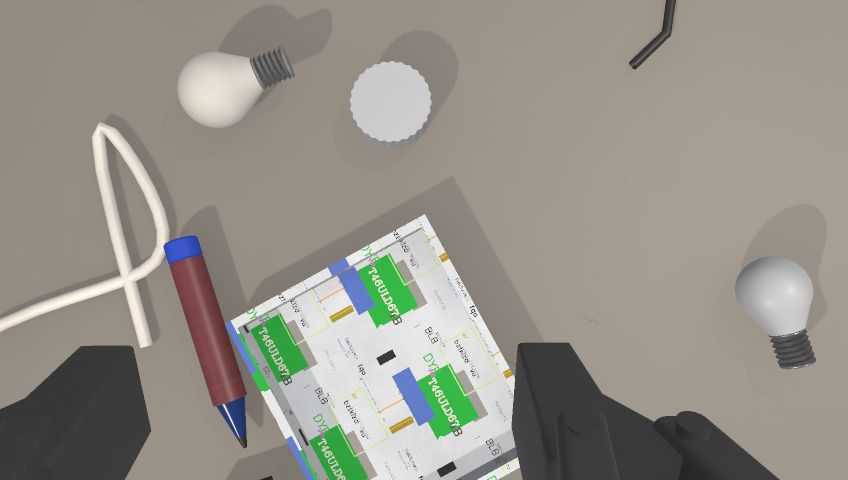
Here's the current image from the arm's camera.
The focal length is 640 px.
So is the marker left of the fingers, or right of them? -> left
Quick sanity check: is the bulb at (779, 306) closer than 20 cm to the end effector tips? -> No.
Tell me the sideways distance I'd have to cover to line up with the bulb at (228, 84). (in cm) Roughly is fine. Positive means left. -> 7
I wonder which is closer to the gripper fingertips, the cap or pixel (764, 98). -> cap
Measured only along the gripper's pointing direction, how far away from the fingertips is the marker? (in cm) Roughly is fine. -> 18
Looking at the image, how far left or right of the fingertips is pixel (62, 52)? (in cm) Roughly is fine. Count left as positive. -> 17
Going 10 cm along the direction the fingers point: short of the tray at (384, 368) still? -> Yes.
